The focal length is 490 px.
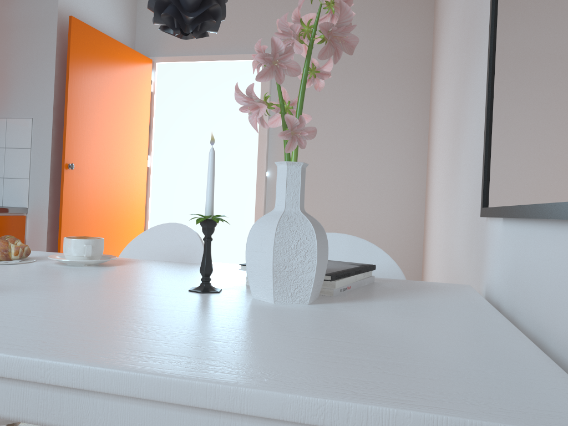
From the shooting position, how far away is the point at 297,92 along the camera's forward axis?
11.6ft

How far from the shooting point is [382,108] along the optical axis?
3.40 meters

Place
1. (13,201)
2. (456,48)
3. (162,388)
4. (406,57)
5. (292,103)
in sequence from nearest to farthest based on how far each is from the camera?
(162,388) < (292,103) < (456,48) < (13,201) < (406,57)

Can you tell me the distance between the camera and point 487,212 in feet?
3.43

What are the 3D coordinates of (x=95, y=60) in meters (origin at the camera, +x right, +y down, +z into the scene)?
(-1.12, -0.95, 3.16)

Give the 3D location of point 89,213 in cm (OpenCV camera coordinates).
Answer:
(-116, 4, 316)

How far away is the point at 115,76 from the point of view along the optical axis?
336 centimetres

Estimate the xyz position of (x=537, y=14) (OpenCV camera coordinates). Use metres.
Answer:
(0.41, -0.30, 0.76)

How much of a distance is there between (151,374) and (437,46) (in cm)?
290

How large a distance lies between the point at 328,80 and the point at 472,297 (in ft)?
9.01

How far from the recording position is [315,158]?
138 inches

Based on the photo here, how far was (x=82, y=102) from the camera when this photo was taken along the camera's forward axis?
3.06 m

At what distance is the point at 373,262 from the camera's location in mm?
1306

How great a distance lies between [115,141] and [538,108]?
304 cm

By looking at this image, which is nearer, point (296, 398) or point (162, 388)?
point (296, 398)

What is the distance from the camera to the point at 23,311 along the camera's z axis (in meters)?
0.68

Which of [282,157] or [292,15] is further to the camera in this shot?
[282,157]

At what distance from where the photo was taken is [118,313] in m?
0.69

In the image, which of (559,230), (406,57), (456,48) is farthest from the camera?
(406,57)

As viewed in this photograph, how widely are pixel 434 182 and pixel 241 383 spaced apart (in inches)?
94.5

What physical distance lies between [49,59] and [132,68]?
0.65 metres

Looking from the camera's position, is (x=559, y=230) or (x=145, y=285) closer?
(x=559, y=230)

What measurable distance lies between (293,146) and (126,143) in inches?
114
